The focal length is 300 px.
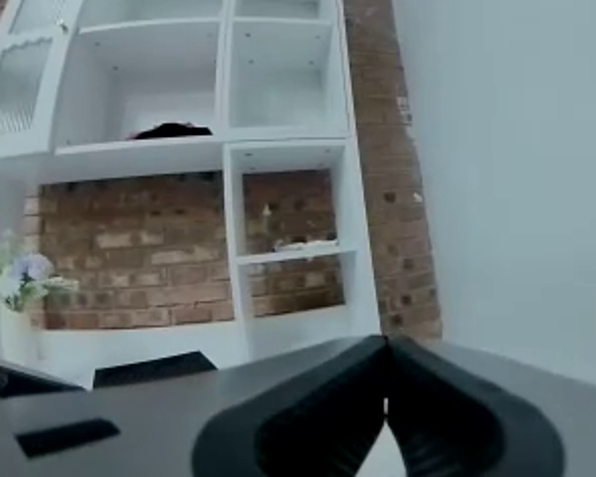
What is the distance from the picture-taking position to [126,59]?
0.77m

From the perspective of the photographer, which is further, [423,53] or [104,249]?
[104,249]

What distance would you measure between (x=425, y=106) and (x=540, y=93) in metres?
0.48

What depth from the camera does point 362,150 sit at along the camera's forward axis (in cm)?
95.8

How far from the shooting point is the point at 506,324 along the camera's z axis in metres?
0.61

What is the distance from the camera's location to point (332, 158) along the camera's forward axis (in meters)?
0.77

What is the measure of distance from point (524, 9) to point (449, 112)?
35.9cm

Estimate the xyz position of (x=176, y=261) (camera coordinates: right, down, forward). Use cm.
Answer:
(-35.6, 7.2, 92.3)

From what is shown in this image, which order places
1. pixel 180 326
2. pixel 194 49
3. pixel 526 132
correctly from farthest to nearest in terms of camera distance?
pixel 180 326 → pixel 194 49 → pixel 526 132

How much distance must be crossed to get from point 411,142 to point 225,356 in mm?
873

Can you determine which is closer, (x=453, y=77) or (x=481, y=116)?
(x=481, y=116)

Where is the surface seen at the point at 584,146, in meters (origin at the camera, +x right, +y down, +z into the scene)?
(0.460, -0.137, 0.338)

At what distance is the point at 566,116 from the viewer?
0.36 meters

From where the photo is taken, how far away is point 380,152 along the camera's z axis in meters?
0.96

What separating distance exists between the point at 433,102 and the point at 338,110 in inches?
13.51

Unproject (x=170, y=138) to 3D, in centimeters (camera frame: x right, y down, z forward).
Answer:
(-27.9, -20.3, 63.8)

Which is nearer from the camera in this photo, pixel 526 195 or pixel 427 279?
pixel 526 195

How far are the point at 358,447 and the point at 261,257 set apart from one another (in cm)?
55.6

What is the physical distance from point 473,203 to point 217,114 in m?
0.66

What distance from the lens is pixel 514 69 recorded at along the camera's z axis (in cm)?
45.8

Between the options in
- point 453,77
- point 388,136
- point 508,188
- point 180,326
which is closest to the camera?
point 508,188

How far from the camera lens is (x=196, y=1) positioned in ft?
2.87

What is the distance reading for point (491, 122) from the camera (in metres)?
0.56
